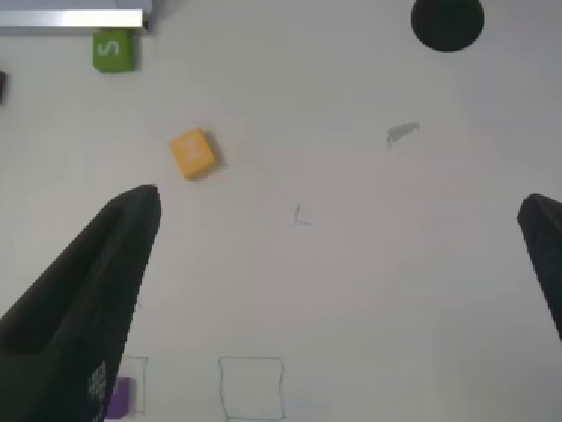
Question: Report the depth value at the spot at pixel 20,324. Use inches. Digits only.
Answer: 3.2

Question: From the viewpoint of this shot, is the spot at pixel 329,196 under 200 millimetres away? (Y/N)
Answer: N

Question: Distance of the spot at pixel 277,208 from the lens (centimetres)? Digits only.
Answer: 39.3

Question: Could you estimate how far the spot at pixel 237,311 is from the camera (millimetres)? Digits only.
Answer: 386

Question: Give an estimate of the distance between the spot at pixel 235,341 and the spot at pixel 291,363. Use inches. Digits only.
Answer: 1.8

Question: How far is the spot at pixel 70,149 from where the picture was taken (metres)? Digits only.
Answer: 0.420

